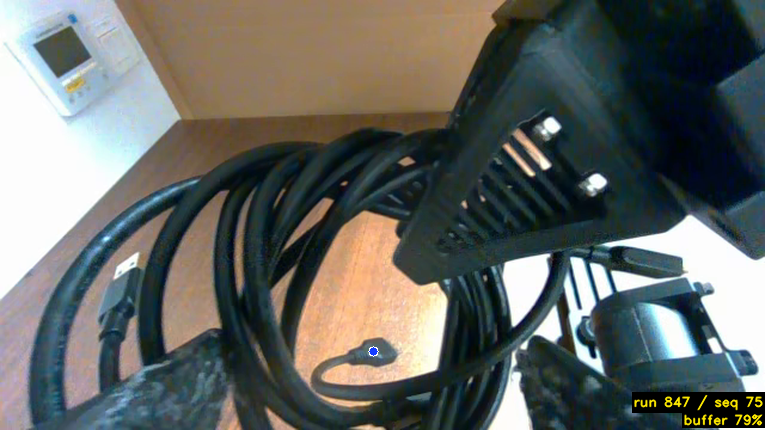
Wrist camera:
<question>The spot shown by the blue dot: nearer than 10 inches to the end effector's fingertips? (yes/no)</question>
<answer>No.</answer>
